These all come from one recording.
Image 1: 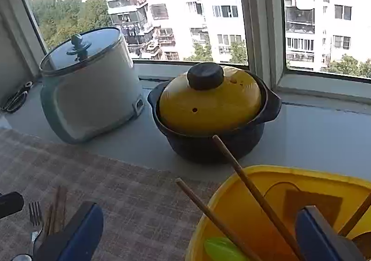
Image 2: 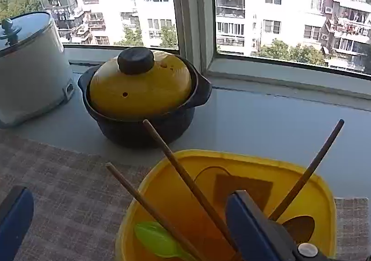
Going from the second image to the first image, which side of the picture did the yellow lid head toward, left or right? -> right
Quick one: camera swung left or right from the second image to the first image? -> left
